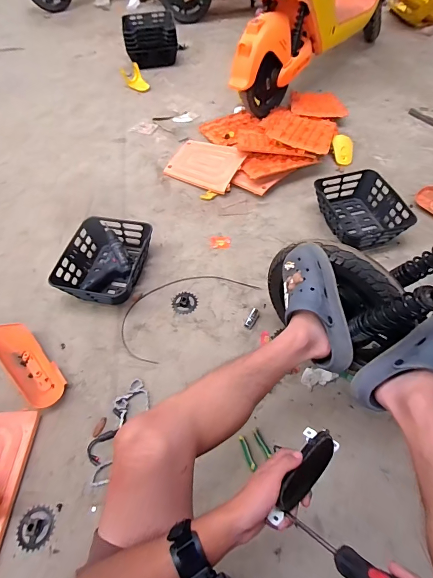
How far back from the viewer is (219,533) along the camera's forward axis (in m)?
0.408

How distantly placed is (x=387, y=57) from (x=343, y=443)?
7.548 feet

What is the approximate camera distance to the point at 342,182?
1317mm

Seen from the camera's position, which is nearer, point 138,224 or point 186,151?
point 138,224

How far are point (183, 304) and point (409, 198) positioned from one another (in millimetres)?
1011

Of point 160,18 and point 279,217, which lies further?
point 160,18

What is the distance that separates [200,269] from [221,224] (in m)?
0.241

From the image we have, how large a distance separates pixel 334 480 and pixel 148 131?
66.70 inches

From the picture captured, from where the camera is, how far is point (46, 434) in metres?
0.892

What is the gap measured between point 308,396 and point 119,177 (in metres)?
1.213

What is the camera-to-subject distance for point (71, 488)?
0.826 meters

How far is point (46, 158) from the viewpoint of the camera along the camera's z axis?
1.583 metres

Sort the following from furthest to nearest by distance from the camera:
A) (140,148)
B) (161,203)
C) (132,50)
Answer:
(132,50) → (140,148) → (161,203)

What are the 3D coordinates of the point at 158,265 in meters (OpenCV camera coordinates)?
(-0.211, -0.086, 1.207)

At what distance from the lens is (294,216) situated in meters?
1.334

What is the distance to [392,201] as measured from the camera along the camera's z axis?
4.059 ft

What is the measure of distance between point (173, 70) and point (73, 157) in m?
0.941

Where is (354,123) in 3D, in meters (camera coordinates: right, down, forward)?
(0.712, -0.856, 1.707)

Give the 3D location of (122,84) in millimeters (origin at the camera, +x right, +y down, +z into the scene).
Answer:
(-576, -1257, 2032)

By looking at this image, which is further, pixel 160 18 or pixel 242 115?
pixel 160 18

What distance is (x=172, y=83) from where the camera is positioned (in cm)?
196.9

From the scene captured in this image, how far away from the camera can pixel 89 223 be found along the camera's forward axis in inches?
48.22

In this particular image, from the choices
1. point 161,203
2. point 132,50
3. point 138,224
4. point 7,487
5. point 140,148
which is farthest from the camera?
point 132,50
